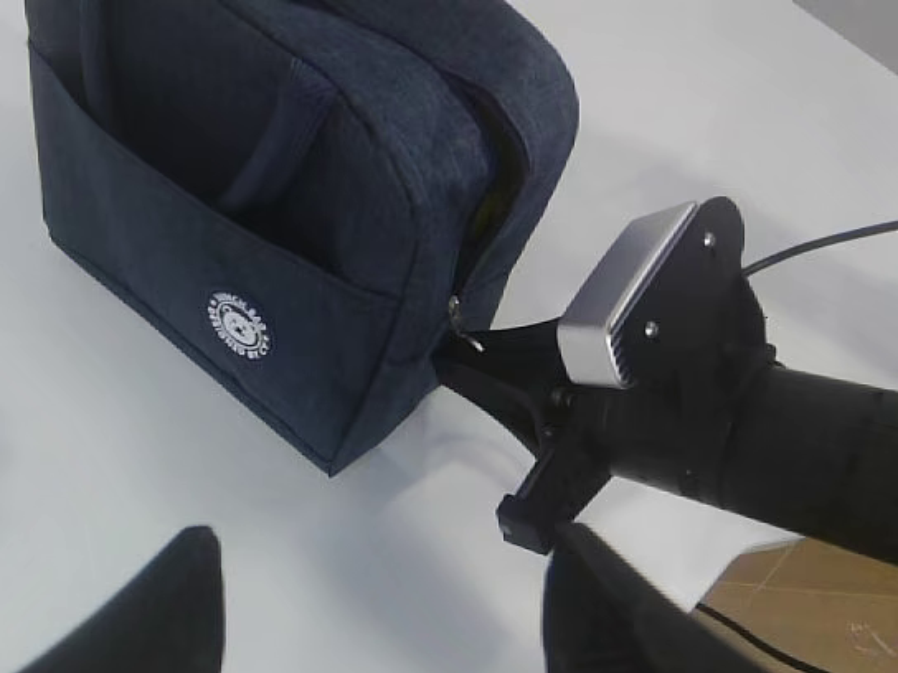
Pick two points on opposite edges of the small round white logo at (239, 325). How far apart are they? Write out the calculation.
Physical span ≈ 3.4 cm
Endpoints: (212, 298), (266, 353)
Apparent span = sqrt((266 - 212)^2 + (353 - 298)^2) = 77 px
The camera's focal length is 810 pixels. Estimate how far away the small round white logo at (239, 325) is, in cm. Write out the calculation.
Depth = focal length * physical span / apparent span = 810 * 3.4 / 77 = 35.8 cm
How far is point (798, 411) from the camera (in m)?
0.246
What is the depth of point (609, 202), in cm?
52.6
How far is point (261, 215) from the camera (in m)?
0.309
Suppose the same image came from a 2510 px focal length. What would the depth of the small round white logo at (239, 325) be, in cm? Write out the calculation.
Depth = focal length * physical span / apparent span = 2510 * 3.4 / 77 = 110.8 cm
